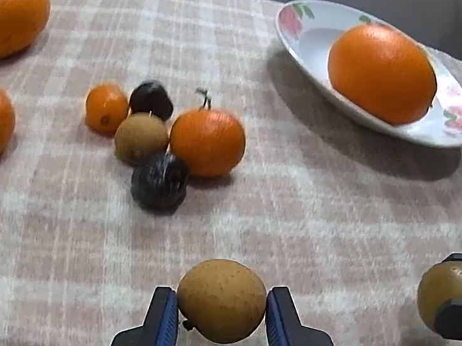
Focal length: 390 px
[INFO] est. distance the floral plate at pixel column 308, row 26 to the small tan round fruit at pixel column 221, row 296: 0.261 meters
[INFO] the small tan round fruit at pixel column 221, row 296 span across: 0.028 meters
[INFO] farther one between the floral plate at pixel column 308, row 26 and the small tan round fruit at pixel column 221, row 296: the floral plate
